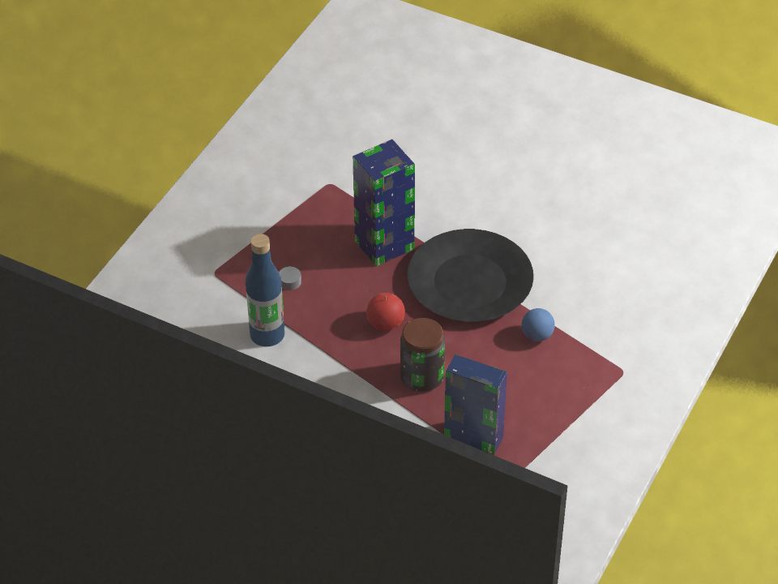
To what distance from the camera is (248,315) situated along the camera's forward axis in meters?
3.36

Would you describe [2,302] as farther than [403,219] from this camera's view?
No

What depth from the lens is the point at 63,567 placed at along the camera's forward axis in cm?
341.5

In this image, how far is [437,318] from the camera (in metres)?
3.42

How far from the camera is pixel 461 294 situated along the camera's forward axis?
3.46 metres

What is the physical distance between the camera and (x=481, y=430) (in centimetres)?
319.3

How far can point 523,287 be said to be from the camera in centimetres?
344.9

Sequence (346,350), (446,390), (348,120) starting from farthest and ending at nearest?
(348,120)
(346,350)
(446,390)

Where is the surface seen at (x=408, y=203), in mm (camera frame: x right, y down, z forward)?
(34, -154, 3439)

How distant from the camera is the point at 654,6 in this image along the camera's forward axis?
5.14 meters

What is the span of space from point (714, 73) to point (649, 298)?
1.65 m

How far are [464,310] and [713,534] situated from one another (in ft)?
3.01

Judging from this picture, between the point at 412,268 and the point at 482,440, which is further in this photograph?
the point at 412,268

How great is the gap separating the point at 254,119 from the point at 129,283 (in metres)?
0.47

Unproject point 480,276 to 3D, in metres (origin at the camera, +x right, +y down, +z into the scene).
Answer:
(0.162, -0.028, 3.485)

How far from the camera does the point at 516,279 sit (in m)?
3.47

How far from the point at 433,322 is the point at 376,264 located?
0.891 ft
